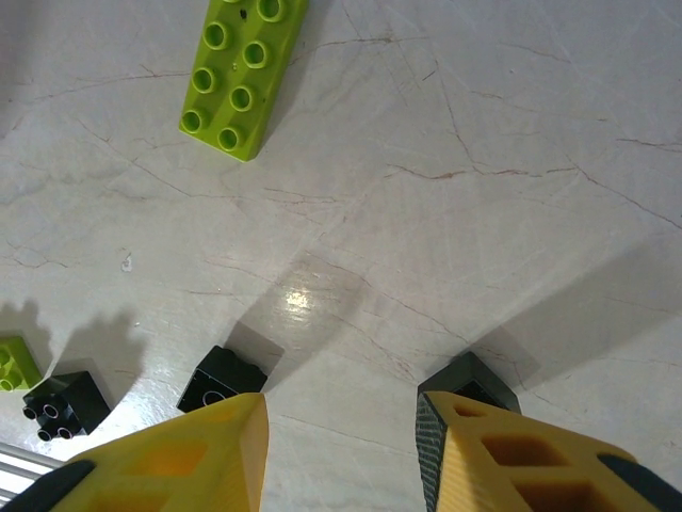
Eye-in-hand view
A string stretched from point (405, 163) to the black cube at (469, 376) would measure 88 mm.
Taking depth into account, point (112, 259) and point (436, 338) are 164 mm apart.
Point (652, 50) is at a depth of 135 mm.
Of the black cube at (469, 376) and point (112, 259), the camera is farther from point (112, 259).
The real-world distance between point (226, 18) and point (424, 145) is approximately 85 mm.
By my estimate, point (424, 145) is 160 mm from the camera.
distance from point (652, 50) to point (392, 312) is roughly 131 mm
